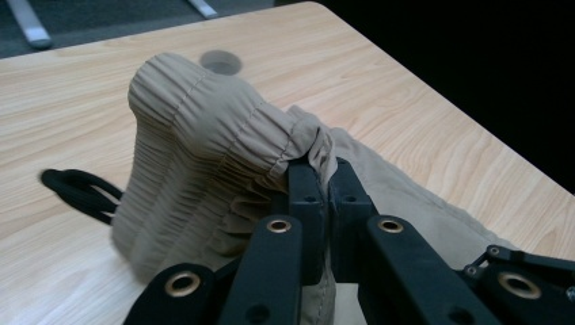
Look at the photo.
depth to the spot at pixel <266, 94> - 33.8 cm.
sensor-to-spot at pixel <360, 251> distance - 7.7 cm.
distance camera to the spot at pixel <80, 295> - 18.5 cm.
the spot at pixel <255, 79>-the spot at pixel <334, 165> closer to camera - The spot at pixel <334, 165>.
the spot at pixel <73, 49> distance from lens - 31.0 cm.
